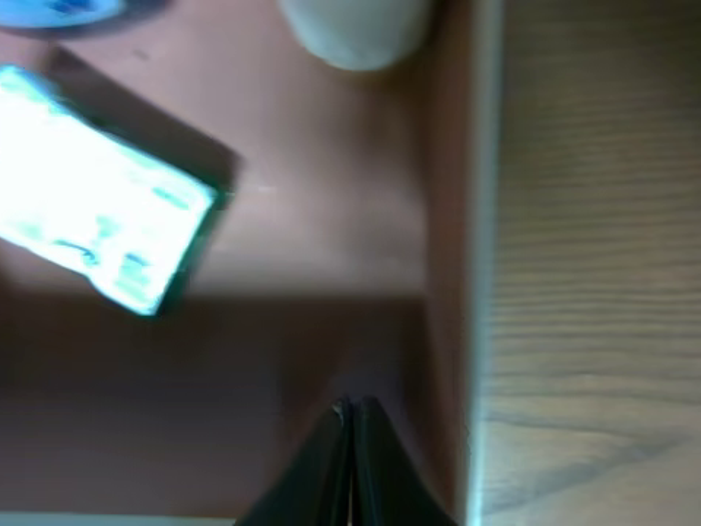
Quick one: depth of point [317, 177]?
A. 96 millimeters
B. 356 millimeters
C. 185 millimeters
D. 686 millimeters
C
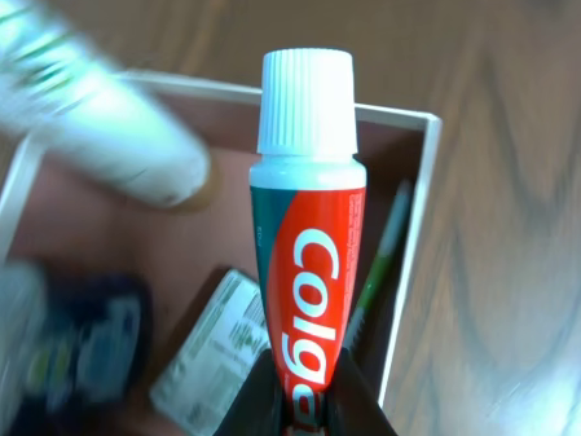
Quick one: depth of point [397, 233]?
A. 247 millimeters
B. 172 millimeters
A
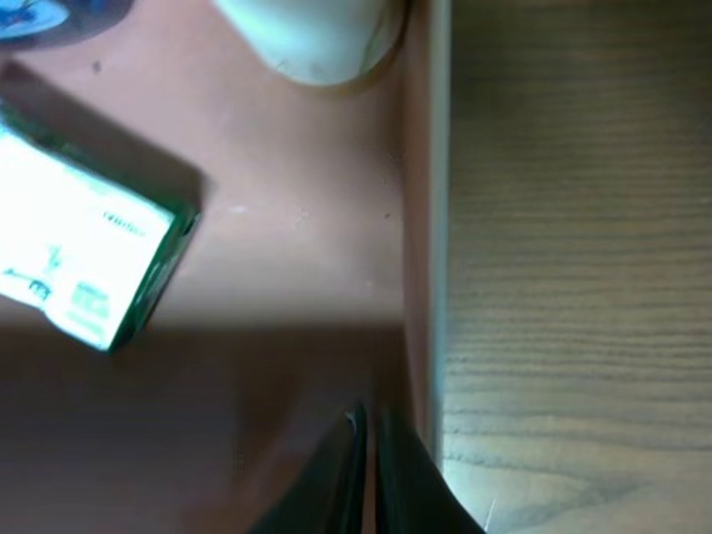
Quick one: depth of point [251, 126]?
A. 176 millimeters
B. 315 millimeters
A
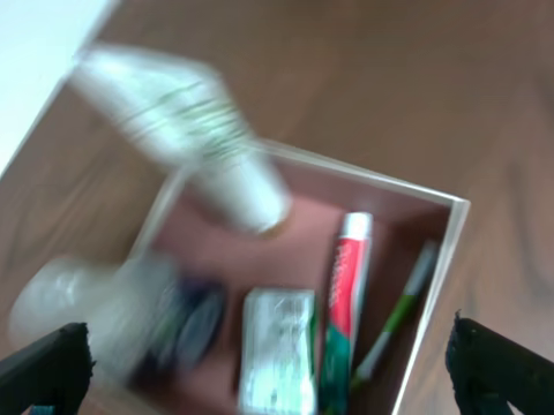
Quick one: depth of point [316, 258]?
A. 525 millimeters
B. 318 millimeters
B
